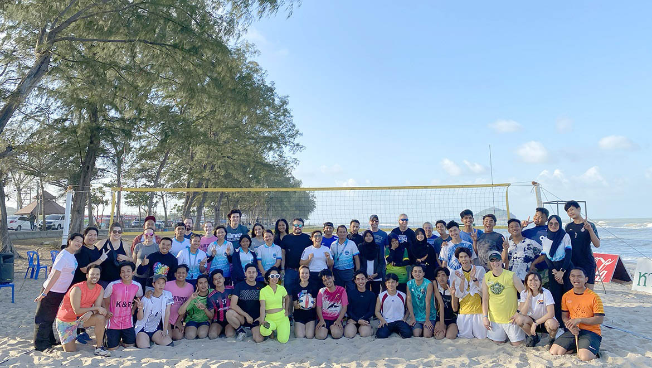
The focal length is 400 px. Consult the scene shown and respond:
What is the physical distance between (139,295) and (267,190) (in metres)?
3.62

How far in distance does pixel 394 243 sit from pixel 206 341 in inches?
105

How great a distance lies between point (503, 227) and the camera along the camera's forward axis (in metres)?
7.54

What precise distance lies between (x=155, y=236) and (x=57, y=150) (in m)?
10.4

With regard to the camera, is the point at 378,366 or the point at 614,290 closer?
the point at 378,366

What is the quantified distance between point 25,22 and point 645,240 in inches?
1127

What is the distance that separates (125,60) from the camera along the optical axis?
26.2 ft

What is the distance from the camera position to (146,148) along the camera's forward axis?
15.4 metres

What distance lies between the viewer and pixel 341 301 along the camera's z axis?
489 centimetres

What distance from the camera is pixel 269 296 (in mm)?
4707

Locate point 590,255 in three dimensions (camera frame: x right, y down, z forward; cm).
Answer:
(302, 82, 457)

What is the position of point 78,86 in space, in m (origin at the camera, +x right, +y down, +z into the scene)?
(-5.58, -2.19, 9.01)

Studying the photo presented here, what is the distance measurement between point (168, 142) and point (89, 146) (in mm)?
2433

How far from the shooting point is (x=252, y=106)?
8680 mm

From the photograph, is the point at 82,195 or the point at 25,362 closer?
the point at 25,362

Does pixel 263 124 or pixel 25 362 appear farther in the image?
pixel 263 124

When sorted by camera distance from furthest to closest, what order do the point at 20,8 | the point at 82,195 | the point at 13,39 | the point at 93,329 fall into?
the point at 82,195
the point at 13,39
the point at 20,8
the point at 93,329

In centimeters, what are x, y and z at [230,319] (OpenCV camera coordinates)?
(-113, 161, 475)

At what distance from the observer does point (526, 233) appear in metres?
4.84

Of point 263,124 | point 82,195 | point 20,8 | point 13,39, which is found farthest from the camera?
point 263,124

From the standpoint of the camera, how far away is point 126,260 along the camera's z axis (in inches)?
183

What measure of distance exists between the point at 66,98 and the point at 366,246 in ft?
31.7

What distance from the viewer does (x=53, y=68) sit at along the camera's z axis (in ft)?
27.0
